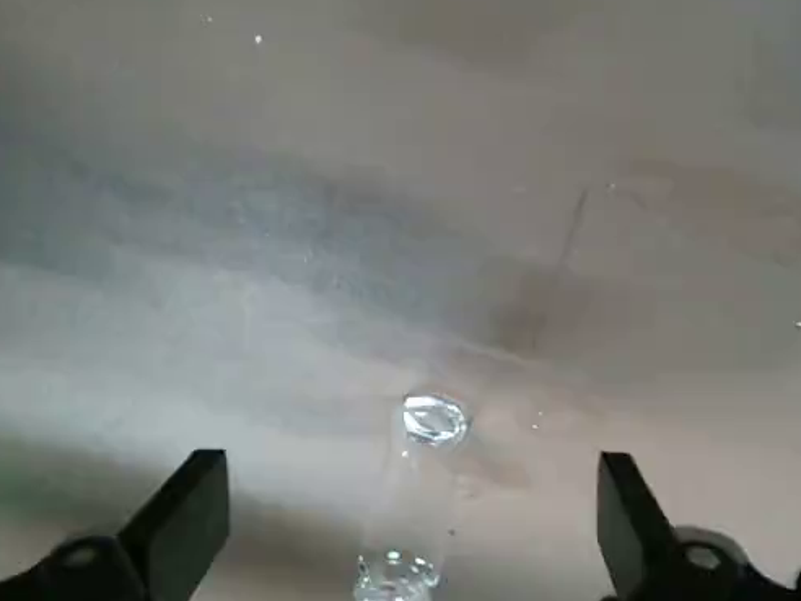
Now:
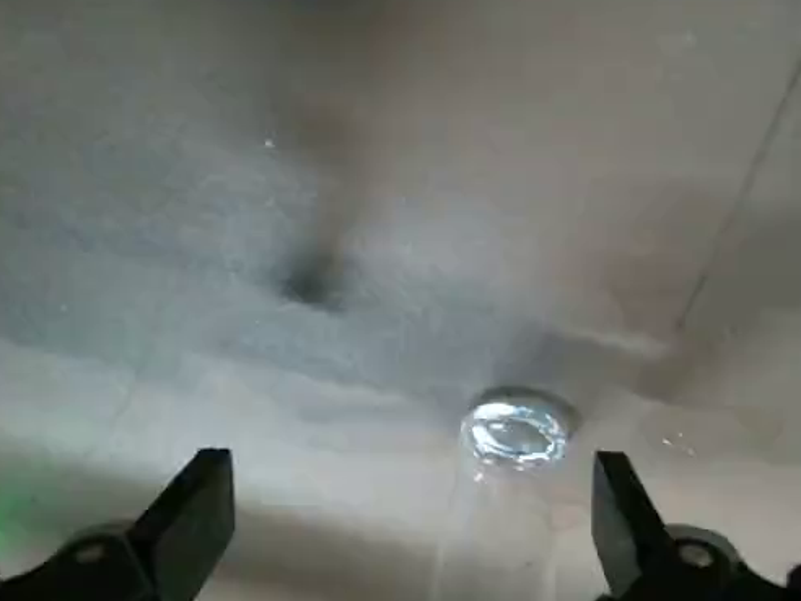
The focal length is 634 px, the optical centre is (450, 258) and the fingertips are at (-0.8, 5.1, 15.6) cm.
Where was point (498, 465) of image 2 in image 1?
[419, 442]
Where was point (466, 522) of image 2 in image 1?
[394, 492]
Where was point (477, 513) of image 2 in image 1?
[402, 485]
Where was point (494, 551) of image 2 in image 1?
[416, 519]
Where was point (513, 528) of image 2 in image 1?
[429, 497]
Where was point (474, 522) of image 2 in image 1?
[400, 492]
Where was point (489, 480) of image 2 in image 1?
[412, 456]
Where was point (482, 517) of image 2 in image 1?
[406, 488]
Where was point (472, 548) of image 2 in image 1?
[401, 516]
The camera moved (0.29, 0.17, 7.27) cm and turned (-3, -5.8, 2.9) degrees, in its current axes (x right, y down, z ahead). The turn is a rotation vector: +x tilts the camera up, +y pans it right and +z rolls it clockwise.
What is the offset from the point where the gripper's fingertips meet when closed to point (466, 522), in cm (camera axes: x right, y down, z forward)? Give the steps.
In image 1: (394, 492)
Lens distortion: small
Corrected for the turn = (394, 492) rotated by (3, 5.8, -2.9) degrees = (470, 455)
Shift in y = 455 - 522 = -67 px
Pixels from centre = 455 - 258 = 197 px
Depth = (focal length * move down - pixels from centre * move ahead) / shift = (634 * 0.17 - 197 * 7.27) / (-67) = (107.78 - 1432.19) / (-67) = -1324.41 / (-67) = 19.8 cm
Right of the camera = (x - centre x) * depth / focal length = (466 - 450) * 19.8 / 634 = 0.5 cm
Down from the camera = (y - centre y) * depth / focal length = (522 - 258) * 19.8 / 634 = 8.2 cm
From the fingertips = (right, down, depth) - fingertips = (0.5, 8.2, 19.8) - (-0.8, 5.1, 15.6) = (1.3, 3.1, 4.2) cm
Would closing now pinch that exact spot? no
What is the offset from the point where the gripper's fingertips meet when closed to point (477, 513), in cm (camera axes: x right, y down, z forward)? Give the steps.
In image 1: (402, 485)
Lens distortion: small
Corrected for the turn = (402, 485) rotated by (3, 5.8, -2.9) degrees = (477, 448)
Shift in y = 448 - 513 = -65 px
Pixels from centre = 448 - 258 = 190 px
Depth = (focal length * move down - pixels from centre * move ahead) / shift = (634 * 0.17 - 190 * 7.27) / (-65) = (107.78 - 1381.3) / (-65) = -1273.52 / (-65) = 19.6 cm
Right of the camera = (x - centre x) * depth / focal length = (477 - 450) * 19.6 / 634 = 0.8 cm
Down from the camera = (y - centre y) * depth / focal length = (513 - 258) * 19.6 / 634 = 7.9 cm
From the fingertips = (right, down, depth) - fingertips = (0.8, 7.9, 19.6) - (-0.8, 5.1, 15.6) = (1.6, 2.8, 4.0) cm
Would closing now pinch that exact spot? no
